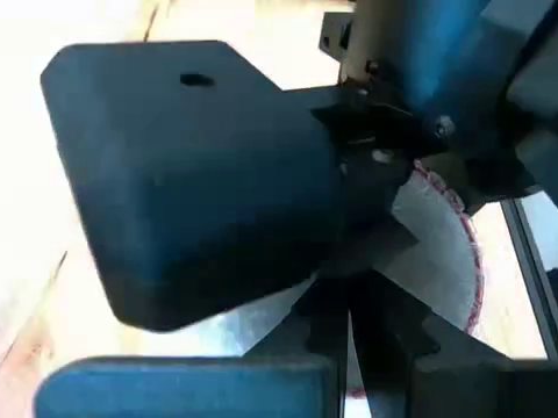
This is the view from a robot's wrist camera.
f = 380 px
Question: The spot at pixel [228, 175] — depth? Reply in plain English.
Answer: Looking through the camera, the spot at pixel [228, 175] is about 65 millimeters away.

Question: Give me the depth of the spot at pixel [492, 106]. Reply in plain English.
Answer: Relative to the camera, the spot at pixel [492, 106] sits at a depth of 91 millimeters.

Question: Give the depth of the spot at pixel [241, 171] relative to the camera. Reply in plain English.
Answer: The spot at pixel [241, 171] is at a depth of 65 millimeters.

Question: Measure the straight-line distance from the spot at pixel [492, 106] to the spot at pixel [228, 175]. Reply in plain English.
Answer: The 3D distance between the spot at pixel [492, 106] and the spot at pixel [228, 175] comes to 71 millimeters.

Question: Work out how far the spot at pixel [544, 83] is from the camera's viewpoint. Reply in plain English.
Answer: As far as I can tell, the spot at pixel [544, 83] is 80 millimeters from the camera.

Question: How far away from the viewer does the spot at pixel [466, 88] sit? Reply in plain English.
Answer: The camera depth at the spot at pixel [466, 88] is 89 millimeters.

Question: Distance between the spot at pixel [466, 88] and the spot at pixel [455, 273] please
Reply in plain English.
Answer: Between the spot at pixel [466, 88] and the spot at pixel [455, 273], the distance is 63 millimeters.

